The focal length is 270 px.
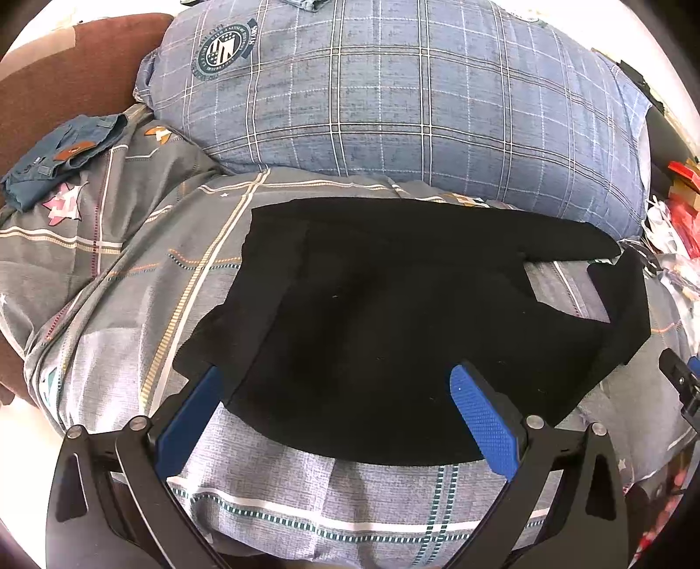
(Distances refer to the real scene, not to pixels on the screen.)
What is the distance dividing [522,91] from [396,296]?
0.469 metres

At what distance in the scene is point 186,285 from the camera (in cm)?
23.3

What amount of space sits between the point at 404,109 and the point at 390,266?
1.045ft

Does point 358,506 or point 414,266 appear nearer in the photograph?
point 358,506

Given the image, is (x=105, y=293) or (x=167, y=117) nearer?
(x=105, y=293)

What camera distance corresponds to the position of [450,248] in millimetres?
242

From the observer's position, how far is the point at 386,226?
0.267m

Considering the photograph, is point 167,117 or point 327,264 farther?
point 167,117

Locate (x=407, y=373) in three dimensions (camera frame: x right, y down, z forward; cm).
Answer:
(4.5, 5.5, 16.3)

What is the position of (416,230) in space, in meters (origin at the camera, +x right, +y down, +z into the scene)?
(0.080, -0.058, 0.264)

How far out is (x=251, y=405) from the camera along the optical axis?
0.492ft

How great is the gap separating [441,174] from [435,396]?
39.8 cm

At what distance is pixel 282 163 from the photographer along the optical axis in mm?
449

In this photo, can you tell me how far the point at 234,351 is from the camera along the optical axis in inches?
6.72

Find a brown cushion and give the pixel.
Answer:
(66, 75)

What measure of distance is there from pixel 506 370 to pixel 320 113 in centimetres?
45.2

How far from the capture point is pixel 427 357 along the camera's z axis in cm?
17.0

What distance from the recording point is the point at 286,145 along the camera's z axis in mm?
428

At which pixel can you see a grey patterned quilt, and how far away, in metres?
(131, 280), 0.245 metres
